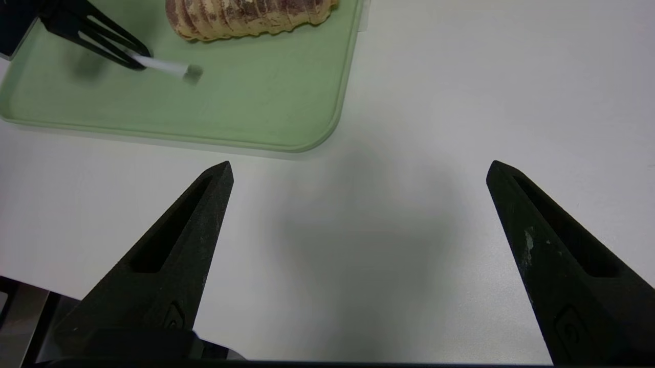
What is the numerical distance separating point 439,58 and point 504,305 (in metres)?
0.17

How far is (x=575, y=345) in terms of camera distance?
0.225ft

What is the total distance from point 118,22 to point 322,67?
0.794 feet

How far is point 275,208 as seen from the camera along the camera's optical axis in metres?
0.24

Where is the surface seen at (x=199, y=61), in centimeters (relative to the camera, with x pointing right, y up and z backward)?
(-11.8, 11.3, -29.7)

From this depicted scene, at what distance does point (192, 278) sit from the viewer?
0.09m

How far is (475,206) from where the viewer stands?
206 millimetres

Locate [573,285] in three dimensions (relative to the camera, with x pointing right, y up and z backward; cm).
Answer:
(5.1, -2.1, -6.9)

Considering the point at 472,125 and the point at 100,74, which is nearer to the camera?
the point at 472,125

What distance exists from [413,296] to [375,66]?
165mm

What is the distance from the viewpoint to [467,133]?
21.9cm

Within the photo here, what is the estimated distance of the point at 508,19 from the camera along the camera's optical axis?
0.760 ft

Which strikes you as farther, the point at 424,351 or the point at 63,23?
the point at 63,23

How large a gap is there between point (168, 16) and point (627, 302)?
0.34 m

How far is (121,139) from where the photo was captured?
0.992 ft

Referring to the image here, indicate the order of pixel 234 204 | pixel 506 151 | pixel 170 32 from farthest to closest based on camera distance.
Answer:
pixel 170 32 > pixel 234 204 > pixel 506 151

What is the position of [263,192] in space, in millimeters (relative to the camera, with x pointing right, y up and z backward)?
(-50, -5, -249)

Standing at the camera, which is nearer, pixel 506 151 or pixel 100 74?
pixel 506 151

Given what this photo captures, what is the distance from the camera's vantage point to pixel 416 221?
21.4cm

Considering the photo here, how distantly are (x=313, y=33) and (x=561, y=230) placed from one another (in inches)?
9.55

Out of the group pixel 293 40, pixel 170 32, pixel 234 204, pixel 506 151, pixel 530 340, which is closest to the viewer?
pixel 530 340

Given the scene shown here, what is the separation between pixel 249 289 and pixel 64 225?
0.20m

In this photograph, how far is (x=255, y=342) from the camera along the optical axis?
222mm
